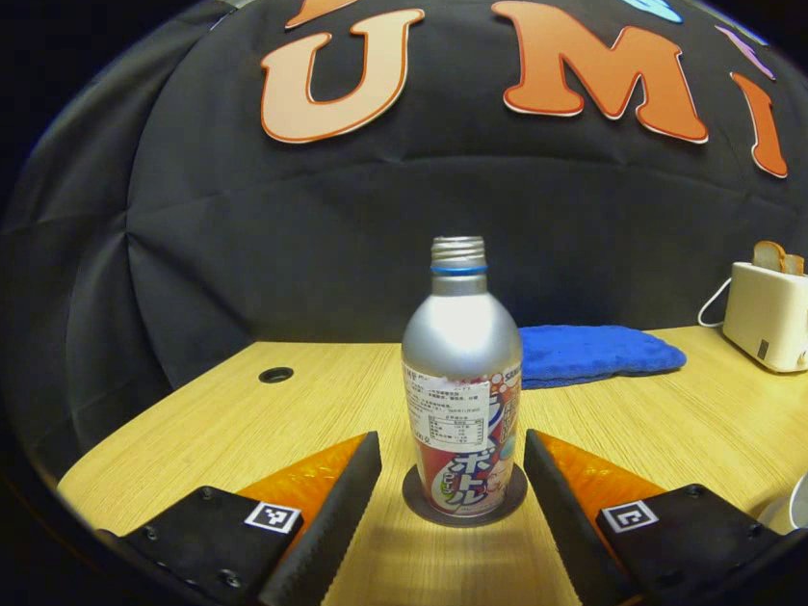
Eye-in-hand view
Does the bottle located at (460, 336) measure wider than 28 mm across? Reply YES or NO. YES
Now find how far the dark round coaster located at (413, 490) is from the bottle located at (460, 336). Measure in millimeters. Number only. 137
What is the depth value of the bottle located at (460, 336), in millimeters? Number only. 118
